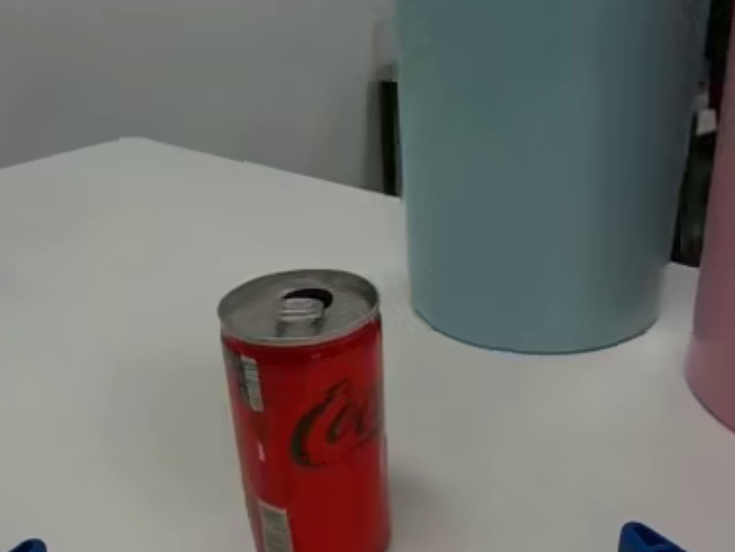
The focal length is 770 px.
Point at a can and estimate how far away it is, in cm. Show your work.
Pixel: (309, 428)
Endpoints: (236, 437), (384, 422)
Size in the image = sqrt((384 - 236)^2 + (437 - 422)^2) = 149 px
Real size ≈ 4.9 cm
Depth = focal length * real size / size in the image = 770 * 4.9 / 149 = 25.3 cm
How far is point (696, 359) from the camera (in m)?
0.359
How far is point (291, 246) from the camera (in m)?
0.570
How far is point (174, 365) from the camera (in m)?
0.424
